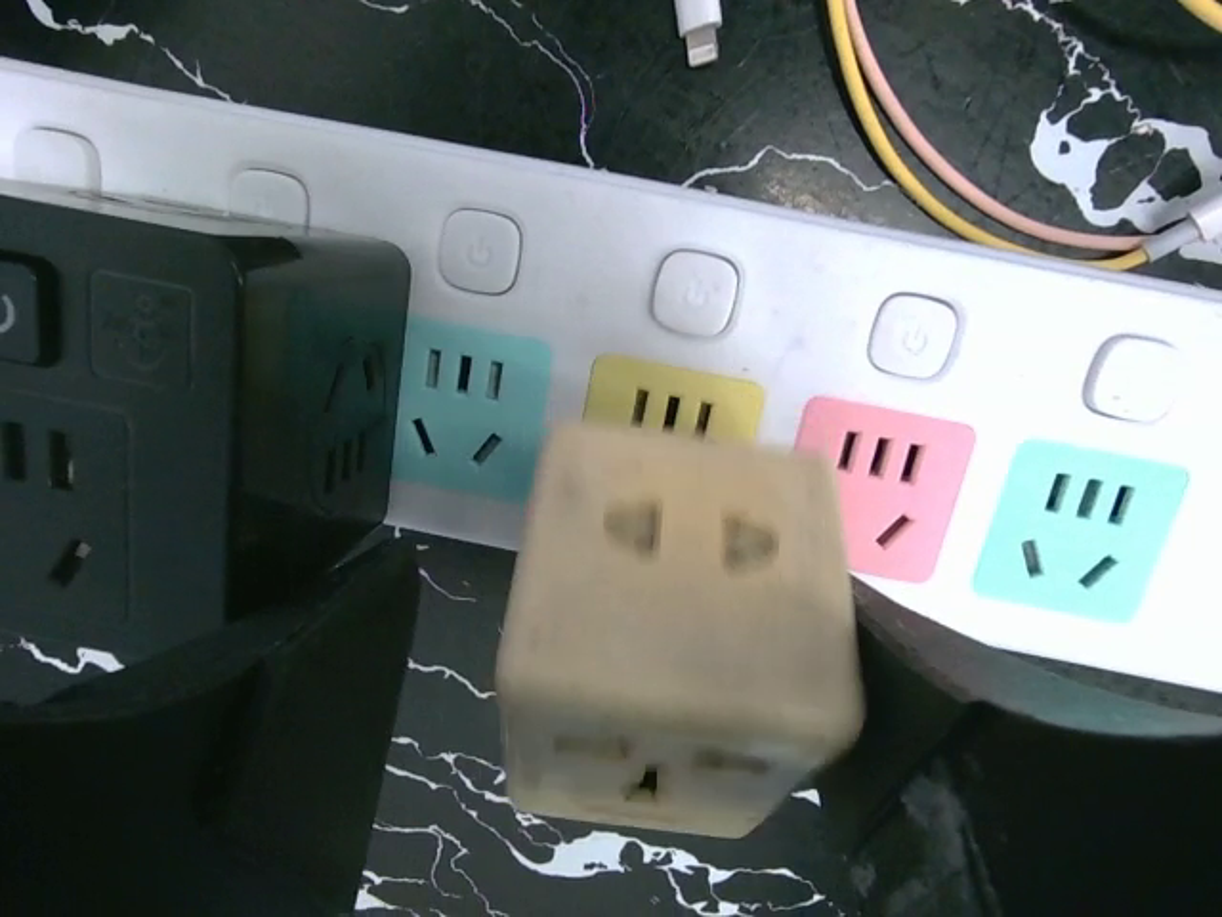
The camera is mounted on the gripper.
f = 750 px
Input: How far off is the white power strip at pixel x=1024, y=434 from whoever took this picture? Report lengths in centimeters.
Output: The white power strip at pixel x=1024, y=434 sits about 14.2 cm away.
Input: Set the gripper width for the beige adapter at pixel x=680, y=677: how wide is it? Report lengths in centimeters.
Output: 4.8 cm, roughly.
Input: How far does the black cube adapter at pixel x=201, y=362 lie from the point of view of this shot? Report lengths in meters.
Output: The camera is 0.090 m from the black cube adapter at pixel x=201, y=362.
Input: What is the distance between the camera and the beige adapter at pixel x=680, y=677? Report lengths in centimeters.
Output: The depth is 9.6 cm.
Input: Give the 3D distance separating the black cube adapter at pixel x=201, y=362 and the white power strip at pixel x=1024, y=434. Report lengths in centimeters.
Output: Roughly 13.9 cm in a straight line.
